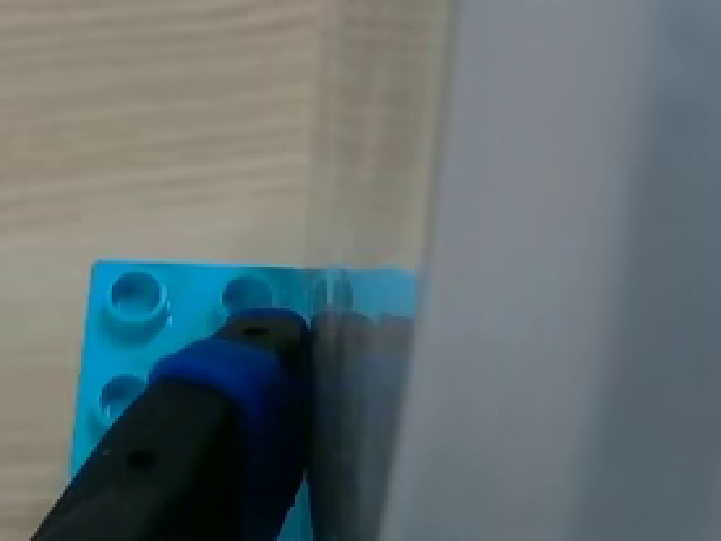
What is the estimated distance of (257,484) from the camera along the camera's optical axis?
0.125 meters

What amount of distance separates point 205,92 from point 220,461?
0.490ft

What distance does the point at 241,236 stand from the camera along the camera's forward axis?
0.225 m

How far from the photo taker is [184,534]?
0.099 m

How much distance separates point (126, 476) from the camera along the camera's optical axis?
101mm

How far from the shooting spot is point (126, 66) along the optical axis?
9.82 inches

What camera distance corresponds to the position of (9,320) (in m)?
0.218

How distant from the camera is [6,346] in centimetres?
21.5

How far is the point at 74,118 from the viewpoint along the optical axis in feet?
0.797

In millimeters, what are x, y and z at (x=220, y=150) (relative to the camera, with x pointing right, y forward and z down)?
(-32, 236, -28)

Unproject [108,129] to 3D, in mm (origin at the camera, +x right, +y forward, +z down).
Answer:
(-60, 241, -33)

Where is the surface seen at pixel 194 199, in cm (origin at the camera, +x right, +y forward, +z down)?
(-3.8, 23.0, -1.6)

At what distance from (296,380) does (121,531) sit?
0.155ft

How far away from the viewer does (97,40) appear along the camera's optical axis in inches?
10.02
